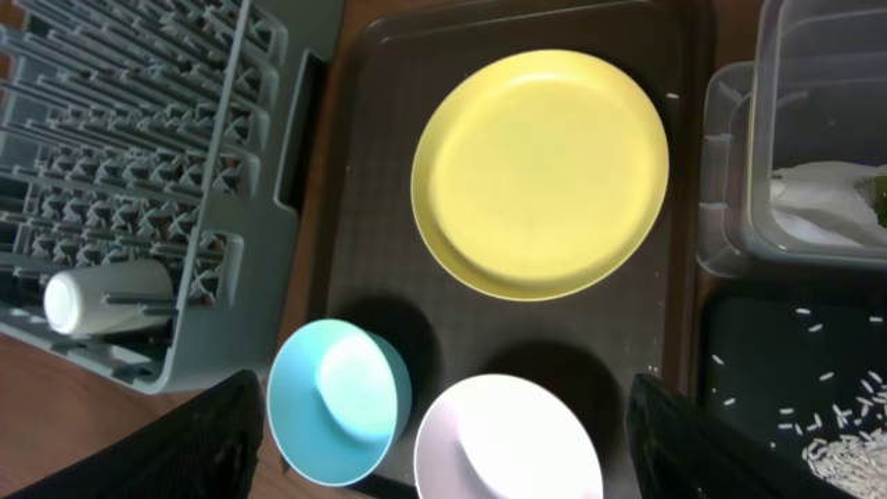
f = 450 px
Toward which side of the frame must the brown tray @ <577, 341> be moved to get to the light blue bowl @ <340, 390>? Say left or right. left
Moving right, would the yellow plate @ <541, 164> be retreating from the gripper? Yes
To bring the yellow plate @ <541, 164> over to the brown tray @ <577, 341>, does the robot need to move it down or up in the image? down
Compared with the yellow plate @ <541, 164>, is the light blue bowl @ <340, 390> down or up in the picture? down
would the gripper's fingertips end up short of the brown tray @ <577, 341> after going 40 centimetres forward? No
